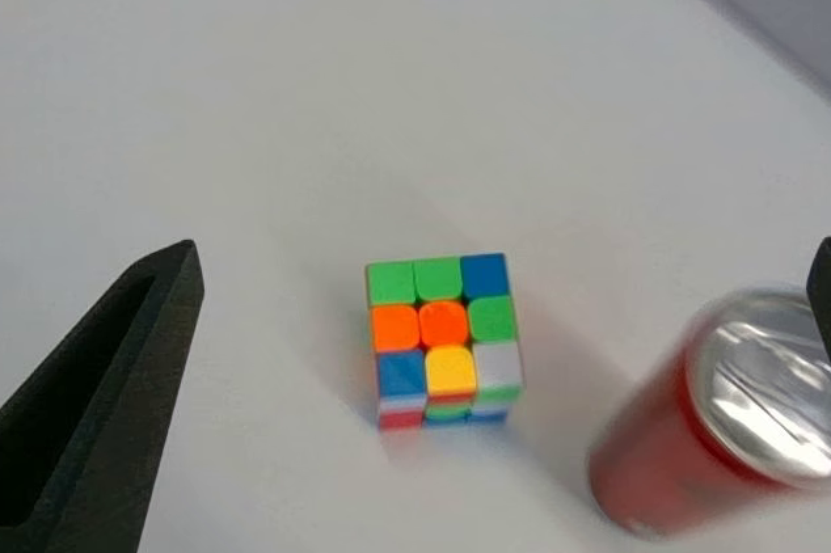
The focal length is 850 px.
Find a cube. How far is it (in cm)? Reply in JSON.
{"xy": [442, 304], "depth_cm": 35.1}
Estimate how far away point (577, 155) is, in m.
0.48
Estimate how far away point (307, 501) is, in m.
0.38
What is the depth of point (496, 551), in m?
0.38
